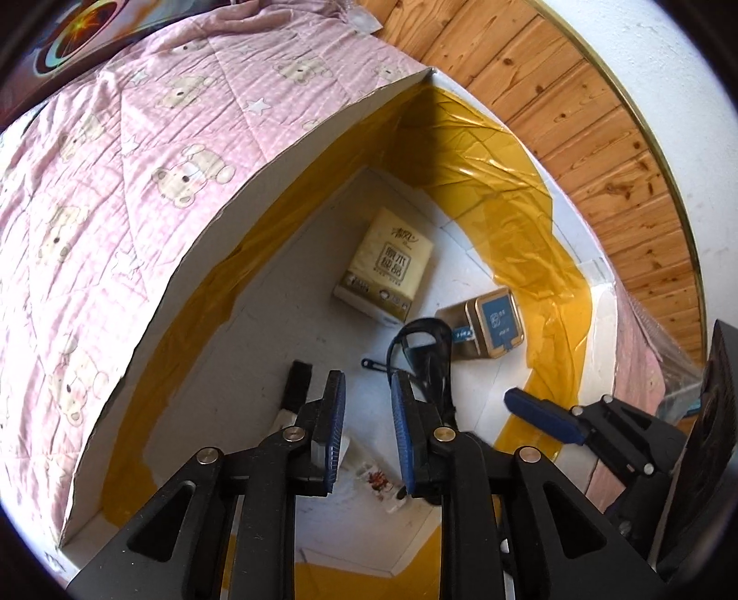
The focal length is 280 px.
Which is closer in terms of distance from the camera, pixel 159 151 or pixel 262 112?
pixel 159 151

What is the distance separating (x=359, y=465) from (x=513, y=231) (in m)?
0.222

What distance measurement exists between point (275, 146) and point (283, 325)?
15.8cm

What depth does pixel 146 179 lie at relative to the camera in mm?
164

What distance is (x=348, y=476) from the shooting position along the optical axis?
0.180 metres

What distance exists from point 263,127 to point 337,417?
248 mm

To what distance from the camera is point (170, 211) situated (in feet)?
0.559

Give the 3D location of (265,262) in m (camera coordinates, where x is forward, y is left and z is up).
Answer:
(0.167, 0.061, 0.027)

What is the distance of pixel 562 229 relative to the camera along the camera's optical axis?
0.179 meters

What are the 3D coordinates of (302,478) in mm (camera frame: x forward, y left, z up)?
(67, 17, -47)

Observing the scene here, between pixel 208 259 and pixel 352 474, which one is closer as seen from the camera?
pixel 208 259

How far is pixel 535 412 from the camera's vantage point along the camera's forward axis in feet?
0.497

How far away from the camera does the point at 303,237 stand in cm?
20.2

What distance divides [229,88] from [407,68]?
0.866 ft

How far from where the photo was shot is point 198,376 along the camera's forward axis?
0.157 meters

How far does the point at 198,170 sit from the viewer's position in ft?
0.601
